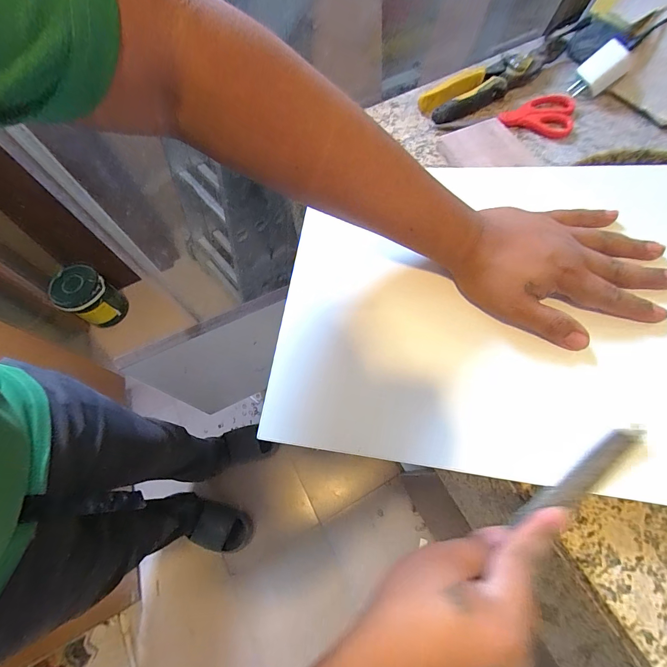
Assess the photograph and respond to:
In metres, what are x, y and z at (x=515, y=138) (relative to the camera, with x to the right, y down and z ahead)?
(0.228, -0.245, 0.410)

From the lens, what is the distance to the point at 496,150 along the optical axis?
39.4 centimetres

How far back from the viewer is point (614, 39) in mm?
407

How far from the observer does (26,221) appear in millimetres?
1137

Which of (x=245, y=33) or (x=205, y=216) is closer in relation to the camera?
(x=245, y=33)

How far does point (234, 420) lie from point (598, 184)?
3.754ft

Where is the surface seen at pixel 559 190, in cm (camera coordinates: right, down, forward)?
(25.0, -15.9, 36.3)

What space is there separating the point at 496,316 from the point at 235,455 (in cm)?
99.1

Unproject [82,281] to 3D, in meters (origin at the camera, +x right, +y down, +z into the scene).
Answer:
(-0.943, -0.196, 1.230)

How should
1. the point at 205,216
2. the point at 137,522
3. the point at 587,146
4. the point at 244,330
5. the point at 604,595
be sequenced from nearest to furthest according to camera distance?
the point at 604,595, the point at 587,146, the point at 244,330, the point at 137,522, the point at 205,216

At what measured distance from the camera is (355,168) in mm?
229

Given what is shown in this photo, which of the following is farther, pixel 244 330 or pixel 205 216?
pixel 205 216

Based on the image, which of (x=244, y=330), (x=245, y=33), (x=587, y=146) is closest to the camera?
(x=245, y=33)

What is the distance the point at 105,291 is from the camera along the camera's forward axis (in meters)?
1.28

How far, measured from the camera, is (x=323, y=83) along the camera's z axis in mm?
216

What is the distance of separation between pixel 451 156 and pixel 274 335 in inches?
19.98

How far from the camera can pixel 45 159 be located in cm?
34.3

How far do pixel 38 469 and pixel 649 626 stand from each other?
623 mm

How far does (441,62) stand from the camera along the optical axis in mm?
652

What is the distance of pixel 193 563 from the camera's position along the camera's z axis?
105.9 centimetres

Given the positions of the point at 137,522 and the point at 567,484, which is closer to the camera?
the point at 567,484

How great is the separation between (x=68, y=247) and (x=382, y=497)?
57.28 inches

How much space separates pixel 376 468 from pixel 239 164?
1061 millimetres
